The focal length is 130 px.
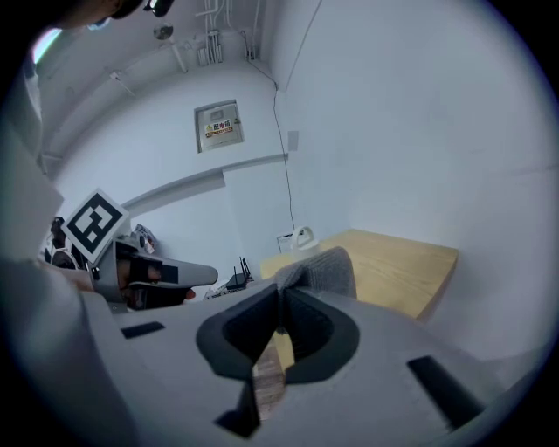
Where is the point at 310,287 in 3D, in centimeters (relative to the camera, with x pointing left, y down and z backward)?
(-2.3, 5.2, -9.4)

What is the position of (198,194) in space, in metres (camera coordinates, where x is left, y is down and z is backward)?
(0.818, -0.260, -1.178)

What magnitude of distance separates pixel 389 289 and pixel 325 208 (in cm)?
83.4

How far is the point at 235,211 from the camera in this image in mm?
1182

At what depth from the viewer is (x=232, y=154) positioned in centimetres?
108.7

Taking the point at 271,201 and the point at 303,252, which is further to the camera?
the point at 271,201

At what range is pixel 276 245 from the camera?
129.1cm

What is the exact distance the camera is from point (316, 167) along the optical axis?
0.969m

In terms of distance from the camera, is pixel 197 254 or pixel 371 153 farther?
pixel 197 254

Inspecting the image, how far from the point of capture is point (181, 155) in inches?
39.52

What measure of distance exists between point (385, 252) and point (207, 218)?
1.386 m

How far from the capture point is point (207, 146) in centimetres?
107.8

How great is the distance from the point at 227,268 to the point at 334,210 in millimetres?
1166

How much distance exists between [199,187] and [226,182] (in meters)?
0.311

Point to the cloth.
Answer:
(326,268)

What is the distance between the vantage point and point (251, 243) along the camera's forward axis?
48.63 inches

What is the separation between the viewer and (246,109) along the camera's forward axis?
106.9 cm

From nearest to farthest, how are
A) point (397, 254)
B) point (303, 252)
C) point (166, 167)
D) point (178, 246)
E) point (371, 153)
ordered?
point (303, 252), point (397, 254), point (371, 153), point (166, 167), point (178, 246)

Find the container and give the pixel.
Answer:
[303,238]
